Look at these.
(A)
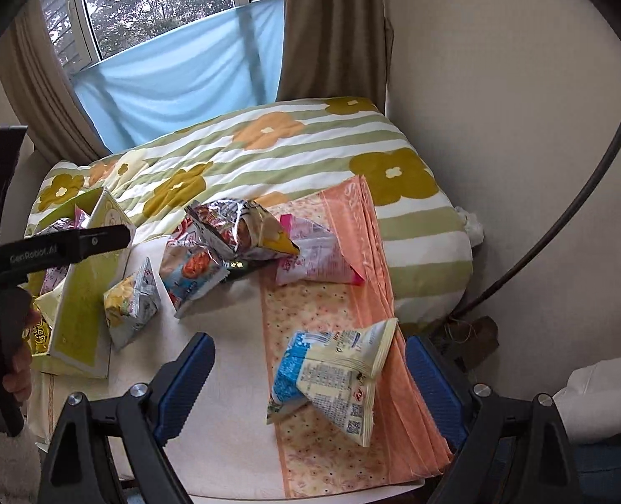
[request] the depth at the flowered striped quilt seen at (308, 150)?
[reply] From the viewpoint of this photo, the flowered striped quilt seen at (308, 150) is 32.6 inches away.
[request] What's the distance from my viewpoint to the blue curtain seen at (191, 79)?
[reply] The z-distance from the camera to the blue curtain seen at (191, 79) is 42.7 inches.
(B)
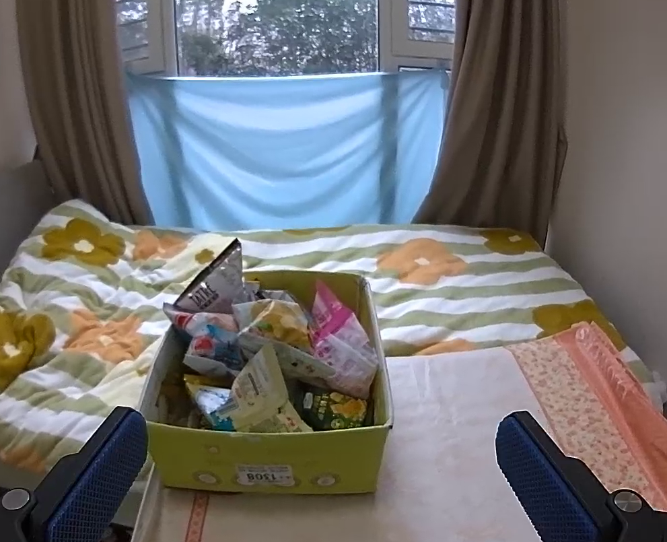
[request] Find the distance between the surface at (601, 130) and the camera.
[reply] The surface at (601, 130) has a depth from the camera of 48.2 inches.
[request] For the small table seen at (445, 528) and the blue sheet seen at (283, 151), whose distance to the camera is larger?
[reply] When the small table seen at (445, 528) and the blue sheet seen at (283, 151) are compared by camera distance, the farther is the blue sheet.
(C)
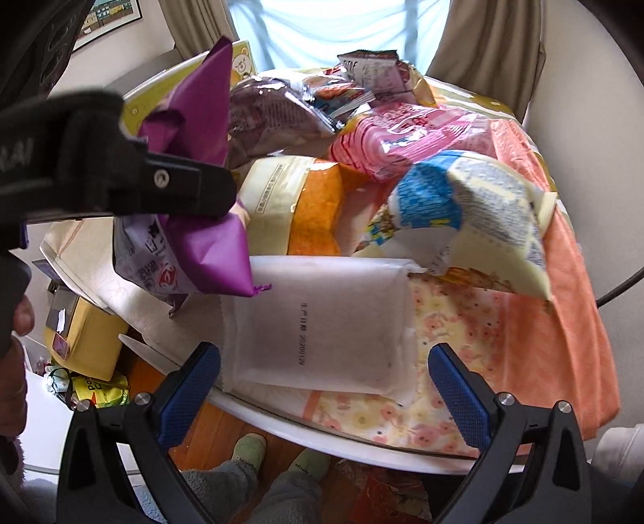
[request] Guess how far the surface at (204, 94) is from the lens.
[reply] From the look of it, the surface at (204, 94) is 2.6 inches from the camera.
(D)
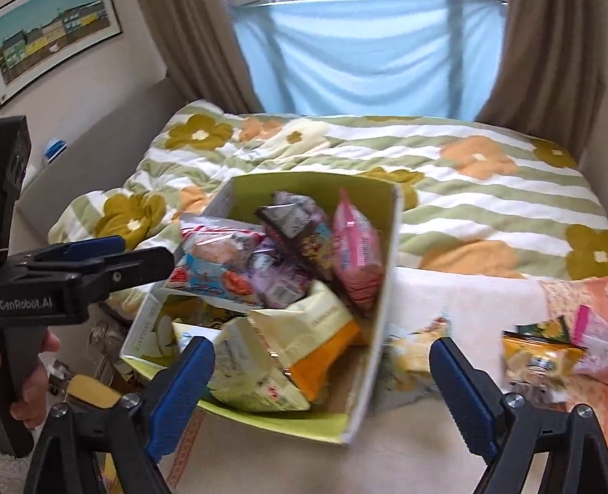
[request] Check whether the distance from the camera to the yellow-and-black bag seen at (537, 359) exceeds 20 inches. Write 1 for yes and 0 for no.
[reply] 0
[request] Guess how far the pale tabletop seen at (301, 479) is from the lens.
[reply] Measured from the camera, the pale tabletop seen at (301, 479) is 9.6 inches away.
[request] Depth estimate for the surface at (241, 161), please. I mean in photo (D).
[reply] From the lens, the surface at (241, 161) is about 42.5 inches away.
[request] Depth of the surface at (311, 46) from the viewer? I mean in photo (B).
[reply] The camera is separated from the surface at (311, 46) by 62.8 inches.
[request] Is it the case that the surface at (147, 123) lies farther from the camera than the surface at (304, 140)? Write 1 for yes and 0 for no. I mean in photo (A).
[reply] 1
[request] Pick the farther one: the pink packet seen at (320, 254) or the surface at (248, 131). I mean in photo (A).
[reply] Of the pair the pink packet seen at (320, 254) and the surface at (248, 131), the one farther out is the surface at (248, 131).
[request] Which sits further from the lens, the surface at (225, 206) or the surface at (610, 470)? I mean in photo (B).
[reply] Of the surface at (610, 470) and the surface at (225, 206), the more remote from the camera is the surface at (225, 206).
